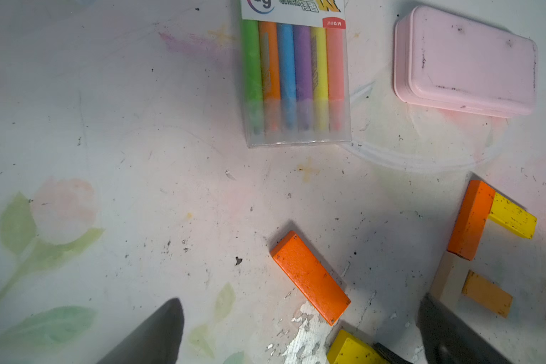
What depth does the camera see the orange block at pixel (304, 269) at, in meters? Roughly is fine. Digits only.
0.22
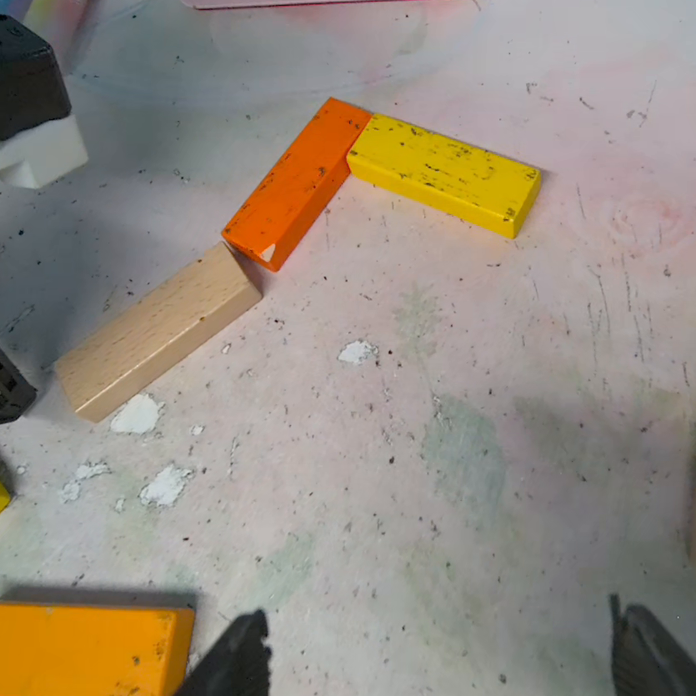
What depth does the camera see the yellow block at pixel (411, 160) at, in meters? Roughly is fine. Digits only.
0.27
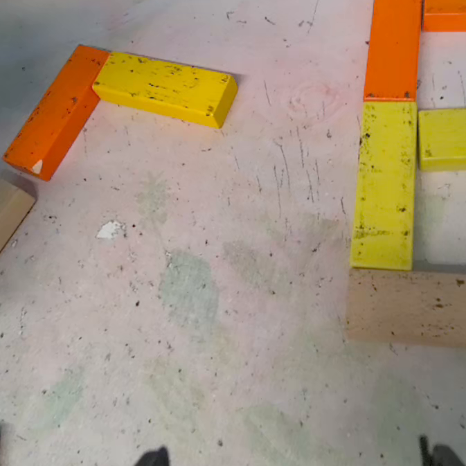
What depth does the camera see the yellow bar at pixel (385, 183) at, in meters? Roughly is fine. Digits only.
0.24
